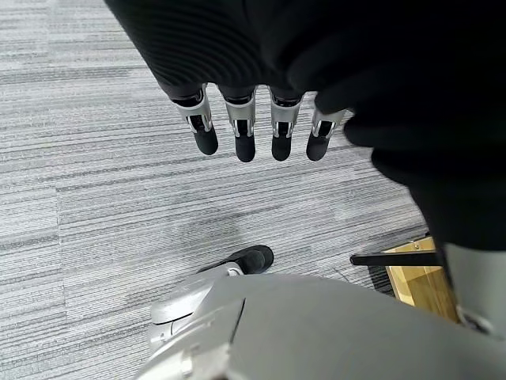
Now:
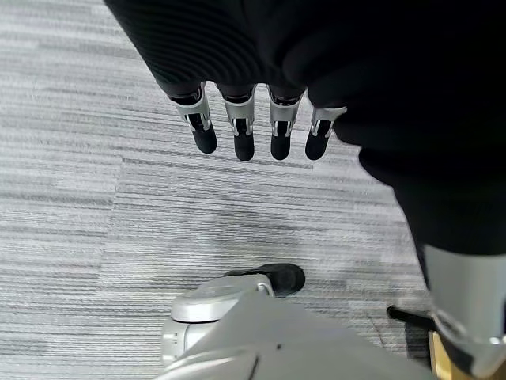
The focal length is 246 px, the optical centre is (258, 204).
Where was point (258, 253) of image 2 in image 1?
[224, 245]
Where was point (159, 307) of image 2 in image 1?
[139, 324]
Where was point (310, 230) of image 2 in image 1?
[268, 210]
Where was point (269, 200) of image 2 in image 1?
[223, 192]
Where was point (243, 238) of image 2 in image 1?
[206, 235]
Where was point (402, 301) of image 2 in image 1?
[361, 248]
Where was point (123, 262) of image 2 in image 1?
[88, 292]
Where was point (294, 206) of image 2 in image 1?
[247, 192]
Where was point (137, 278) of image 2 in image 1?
[108, 303]
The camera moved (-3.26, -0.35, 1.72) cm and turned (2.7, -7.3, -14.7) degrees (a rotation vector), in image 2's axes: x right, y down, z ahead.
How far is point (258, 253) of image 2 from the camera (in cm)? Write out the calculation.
Match in image 1: (224, 245)
Lens distortion: small
With the camera's turn undone = (224, 245) rotated by (-2.7, 7.3, 14.7) degrees = (244, 250)
Parallax in x = 244 - 258 = -14 px
Pixels from centre = 244 - 258 = -14 px
Depth = (focal length * move right - pixels from centre * move ahead) / parallax = (246 * (-3.26) - (-14) * 1.72) / (-14) = (-801.96 - (-24.08)) / (-14) = -777.88 / (-14) = 55.6 cm
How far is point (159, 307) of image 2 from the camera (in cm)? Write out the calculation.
Match in image 1: (139, 324)
Lens distortion: small
With the camera's turn undone = (139, 324) rotated by (-2.7, 7.3, 14.7) degrees = (147, 302)
Parallax in x = 147 - 159 = -12 px
Pixels from centre = 147 - 258 = -111 px
Depth = (focal length * move right - pixels from centre * move ahead) / parallax = (246 * (-3.26) - (-111) * 1.72) / (-12) = (-801.96 - (-190.92)) / (-12) = -611.04 / (-12) = 50.9 cm
